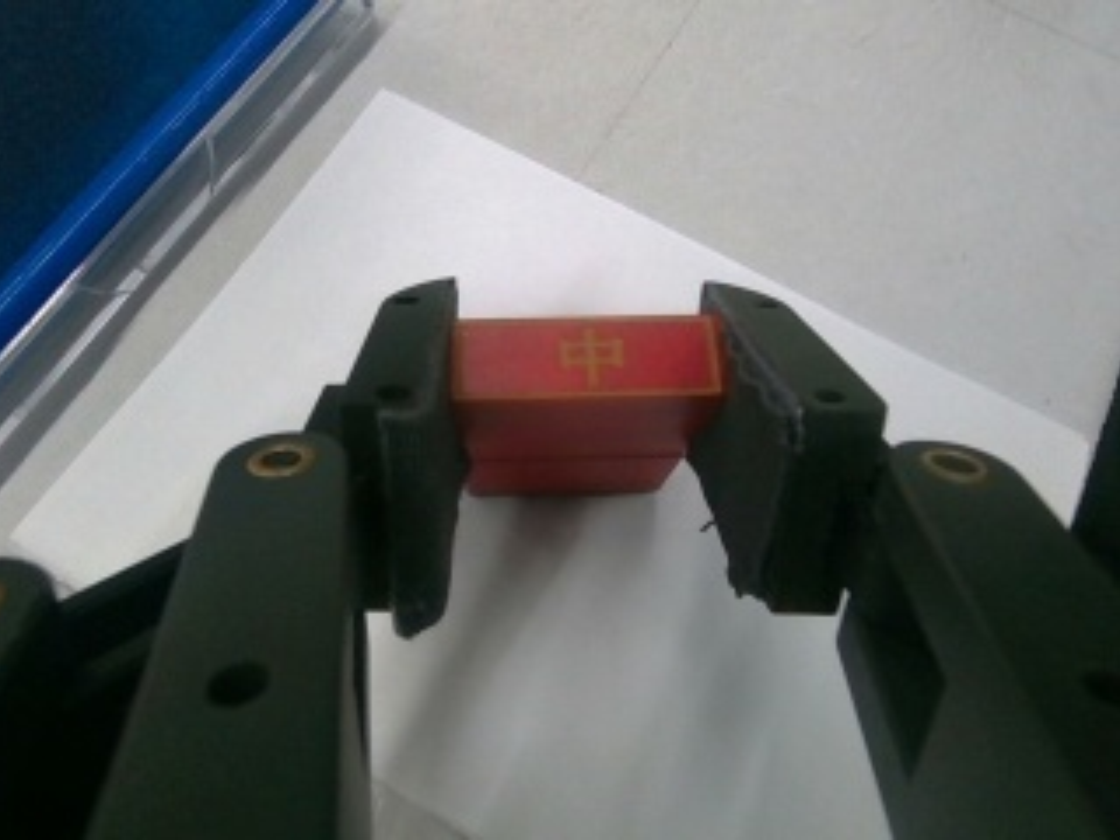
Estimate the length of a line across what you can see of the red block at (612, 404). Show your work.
True size ≈ 2.9 cm
Endpoints: (456, 404), (719, 404)
Size in the image = 719 - 456 = 263 px
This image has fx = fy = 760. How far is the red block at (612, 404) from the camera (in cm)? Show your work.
Distance from the camera = focal length · true size / size in the image = 760 · 2.9 / 263 = 8.4 cm
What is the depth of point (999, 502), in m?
0.067
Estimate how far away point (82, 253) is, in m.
0.124
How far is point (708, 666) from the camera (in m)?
0.119
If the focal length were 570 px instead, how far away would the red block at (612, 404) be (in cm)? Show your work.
Distance from the camera = focal length · true size / size in the image = 570 · 2.9 / 263 = 6.3 cm
